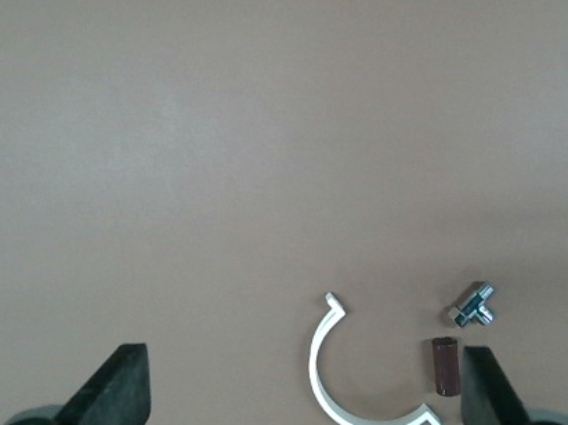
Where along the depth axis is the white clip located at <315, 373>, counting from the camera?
approximately 631 millimeters
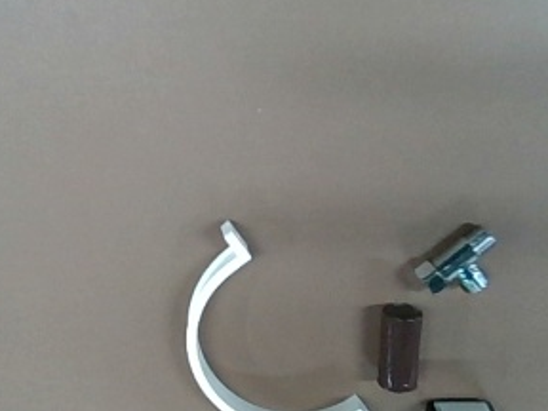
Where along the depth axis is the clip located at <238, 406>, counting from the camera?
approximately 564 millimeters
